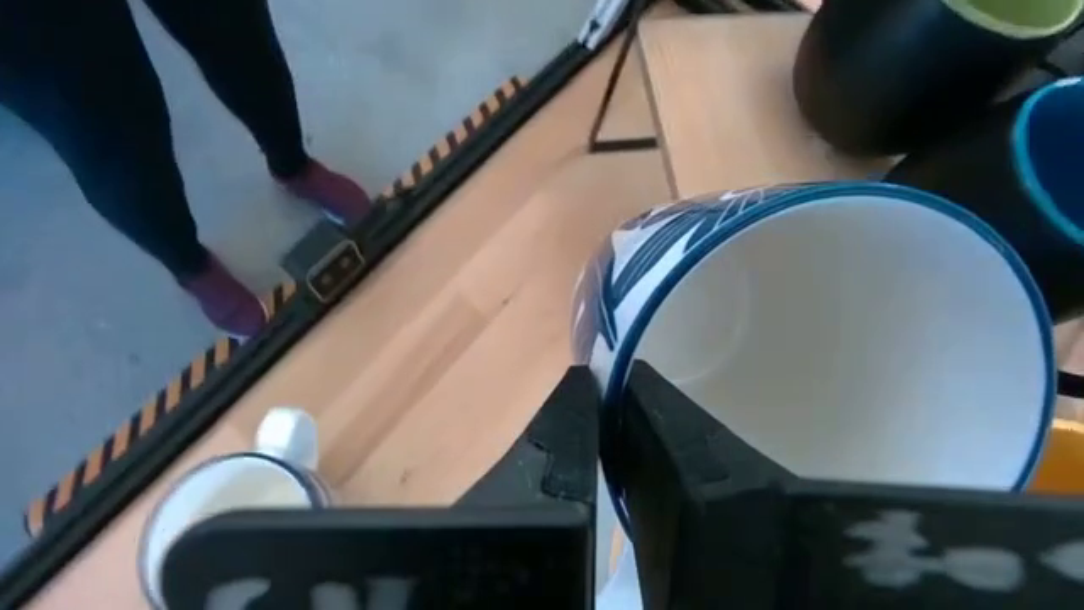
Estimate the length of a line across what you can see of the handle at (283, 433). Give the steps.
Actual size: about 4.0 cm
Endpoints: (260, 426), (317, 443)
Size in pixels = sqrt((317 - 260)^2 + (443 - 426)^2) = 59 px
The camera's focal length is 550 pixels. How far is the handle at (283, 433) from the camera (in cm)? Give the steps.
Depth = focal length * actual size / size in pixels = 550 * 4.0 / 59 = 37.3 cm
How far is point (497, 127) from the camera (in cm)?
48.9
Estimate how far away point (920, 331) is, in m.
0.123
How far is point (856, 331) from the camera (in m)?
0.132
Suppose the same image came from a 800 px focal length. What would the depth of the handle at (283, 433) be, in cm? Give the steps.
Depth = focal length * actual size / size in pixels = 800 * 4.0 / 59 = 54.2 cm
